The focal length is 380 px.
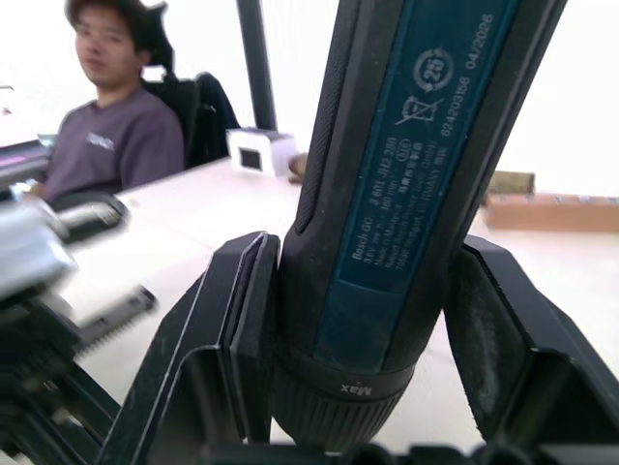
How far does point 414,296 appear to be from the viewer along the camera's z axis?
0.072m

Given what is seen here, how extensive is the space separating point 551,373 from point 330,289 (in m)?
0.038

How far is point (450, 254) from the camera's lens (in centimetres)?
7.1

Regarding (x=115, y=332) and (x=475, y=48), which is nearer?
(x=475, y=48)

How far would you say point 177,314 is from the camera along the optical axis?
6.3cm

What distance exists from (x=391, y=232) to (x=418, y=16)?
0.033m

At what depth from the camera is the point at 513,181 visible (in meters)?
0.428

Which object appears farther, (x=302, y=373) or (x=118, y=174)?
(x=118, y=174)

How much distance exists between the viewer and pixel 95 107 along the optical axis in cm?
94.5

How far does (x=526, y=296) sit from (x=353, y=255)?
3.0 centimetres

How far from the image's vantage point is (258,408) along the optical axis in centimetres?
6.1

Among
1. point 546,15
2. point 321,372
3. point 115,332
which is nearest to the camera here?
point 546,15

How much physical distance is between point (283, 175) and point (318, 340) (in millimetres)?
564

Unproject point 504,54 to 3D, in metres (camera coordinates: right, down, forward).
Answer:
(0.029, -0.026, 0.056)

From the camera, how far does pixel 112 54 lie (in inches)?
34.02

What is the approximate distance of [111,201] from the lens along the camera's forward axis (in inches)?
6.41

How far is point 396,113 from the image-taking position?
59 mm

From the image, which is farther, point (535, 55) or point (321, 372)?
point (321, 372)

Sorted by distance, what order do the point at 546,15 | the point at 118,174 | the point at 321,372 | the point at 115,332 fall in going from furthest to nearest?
the point at 118,174 → the point at 115,332 → the point at 321,372 → the point at 546,15

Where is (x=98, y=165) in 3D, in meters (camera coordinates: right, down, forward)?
(-0.499, -0.153, 0.889)

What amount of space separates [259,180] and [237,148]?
10.6cm

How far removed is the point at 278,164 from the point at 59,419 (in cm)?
53.5

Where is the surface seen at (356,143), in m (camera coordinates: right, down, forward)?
(0.008, -0.014, 0.062)
